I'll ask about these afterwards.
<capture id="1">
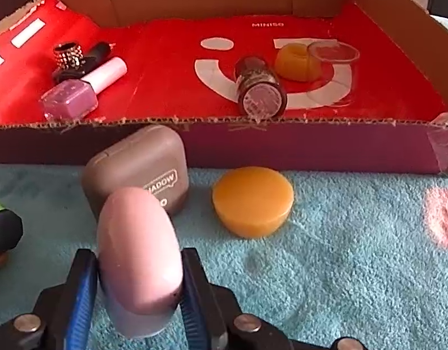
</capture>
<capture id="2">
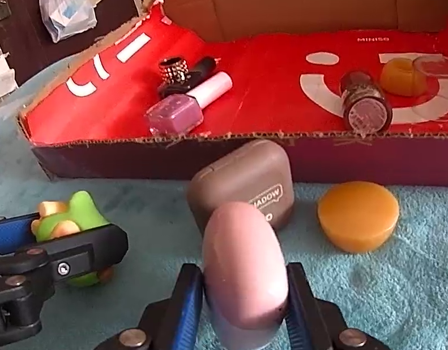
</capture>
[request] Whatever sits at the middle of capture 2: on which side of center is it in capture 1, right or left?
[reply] left
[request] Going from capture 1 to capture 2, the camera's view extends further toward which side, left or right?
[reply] left
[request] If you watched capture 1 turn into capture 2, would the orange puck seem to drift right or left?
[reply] right
